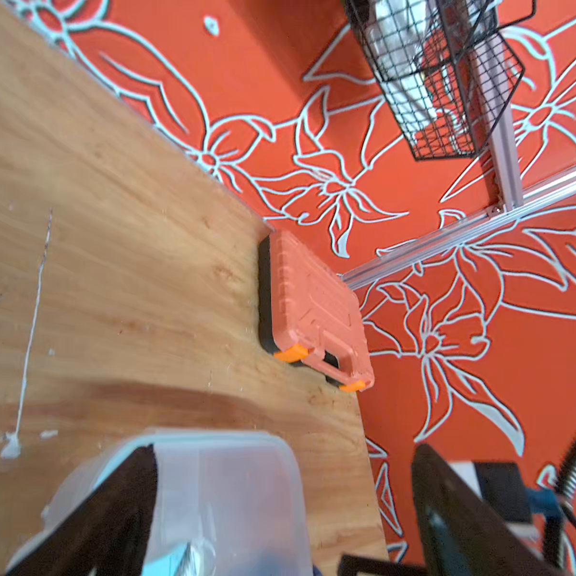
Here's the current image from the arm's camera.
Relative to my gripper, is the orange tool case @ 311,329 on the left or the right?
right
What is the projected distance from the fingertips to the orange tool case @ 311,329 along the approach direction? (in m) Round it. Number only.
0.32
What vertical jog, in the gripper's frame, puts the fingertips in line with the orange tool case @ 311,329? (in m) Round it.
down by 0.18
